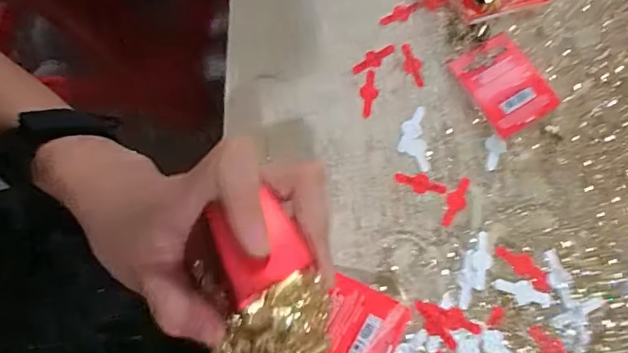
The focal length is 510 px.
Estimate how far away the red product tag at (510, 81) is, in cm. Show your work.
Opposite edges: (478, 45), (531, 123)
Actual size ≈ 5.8 cm
Size in the image = √((531 - 478)² + (123 - 45)²) = 94 px
Distance = focal length · actual size / size in the image = 510 · 5.8 / 94 = 31.5 cm
